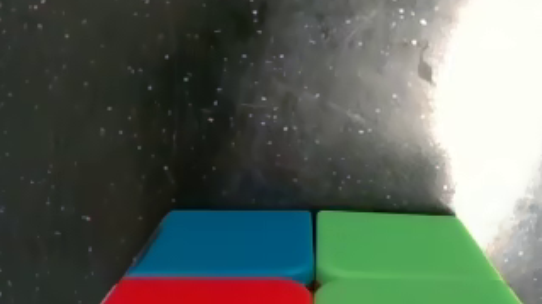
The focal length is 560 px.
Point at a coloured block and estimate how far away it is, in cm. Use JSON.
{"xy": [211, 245], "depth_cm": 7.9}
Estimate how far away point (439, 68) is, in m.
0.091
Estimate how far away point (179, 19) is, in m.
0.087
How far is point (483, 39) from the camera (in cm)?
9.0
